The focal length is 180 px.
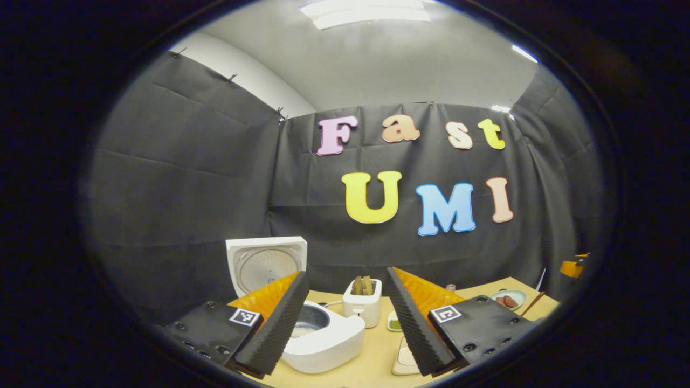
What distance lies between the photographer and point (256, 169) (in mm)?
1030

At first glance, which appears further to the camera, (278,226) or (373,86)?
(373,86)

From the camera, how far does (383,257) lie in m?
0.88

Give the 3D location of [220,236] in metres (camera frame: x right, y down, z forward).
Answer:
(-0.673, 0.242, 0.715)

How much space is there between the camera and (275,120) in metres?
1.25

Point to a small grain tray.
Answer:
[395,324]

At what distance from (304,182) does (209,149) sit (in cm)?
65.4

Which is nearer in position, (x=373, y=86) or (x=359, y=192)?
(x=359, y=192)

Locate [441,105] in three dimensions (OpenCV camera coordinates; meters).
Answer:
(0.721, -0.785, 0.995)

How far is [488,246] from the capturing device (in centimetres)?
70.7

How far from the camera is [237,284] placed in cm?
35.1

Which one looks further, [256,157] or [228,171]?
[256,157]

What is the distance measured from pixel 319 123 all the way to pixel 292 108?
147.8 cm

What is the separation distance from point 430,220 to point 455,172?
0.37 meters

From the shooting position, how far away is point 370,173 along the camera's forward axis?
3.306ft

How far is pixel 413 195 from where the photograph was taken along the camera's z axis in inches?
36.27

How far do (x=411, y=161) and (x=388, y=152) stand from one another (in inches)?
6.18

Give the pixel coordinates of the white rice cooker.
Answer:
(323, 339)

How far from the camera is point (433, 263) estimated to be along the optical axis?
0.80 metres

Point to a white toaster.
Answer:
(362, 303)
